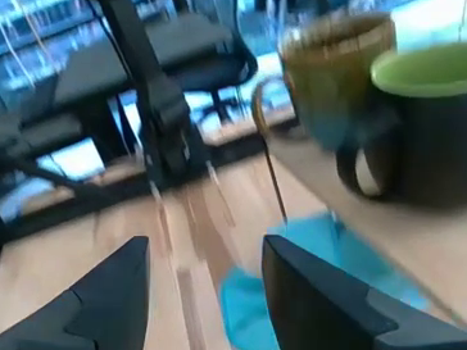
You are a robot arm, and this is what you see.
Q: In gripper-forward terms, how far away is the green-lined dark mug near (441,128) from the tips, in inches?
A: 6.1 in
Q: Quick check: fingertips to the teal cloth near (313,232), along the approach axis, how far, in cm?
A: 33.5 cm
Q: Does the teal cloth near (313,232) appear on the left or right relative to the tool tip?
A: Right
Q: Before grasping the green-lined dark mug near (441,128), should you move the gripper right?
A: Yes
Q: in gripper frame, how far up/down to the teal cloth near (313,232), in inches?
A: Down 6.7 in
